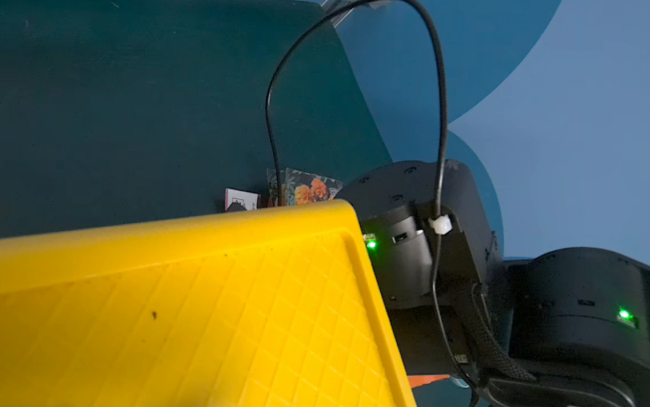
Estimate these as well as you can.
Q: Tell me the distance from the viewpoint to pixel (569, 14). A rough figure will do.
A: 57 cm
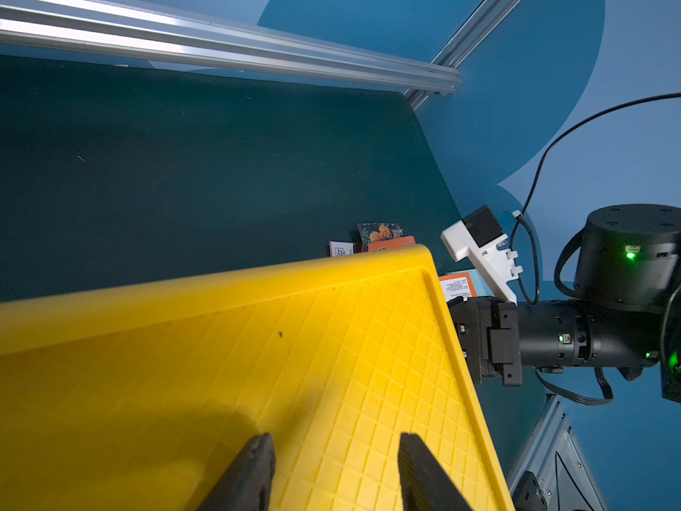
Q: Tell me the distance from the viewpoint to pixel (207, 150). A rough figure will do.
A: 34 cm
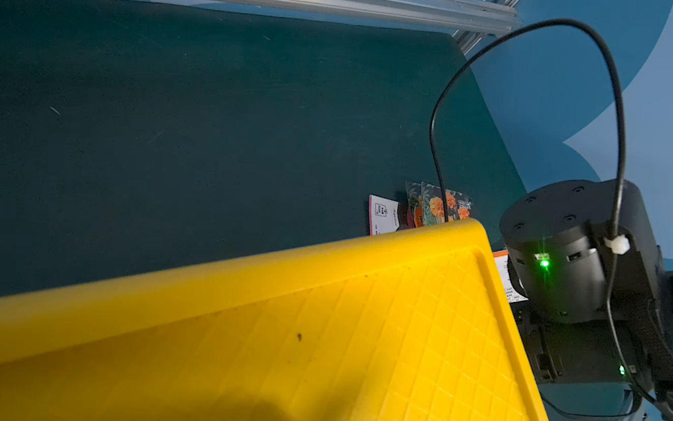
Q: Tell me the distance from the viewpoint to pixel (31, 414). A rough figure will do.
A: 8 cm
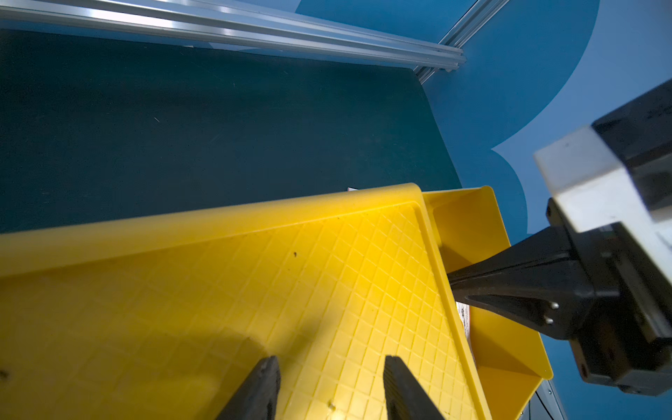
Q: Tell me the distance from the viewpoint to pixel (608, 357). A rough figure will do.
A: 12 cm
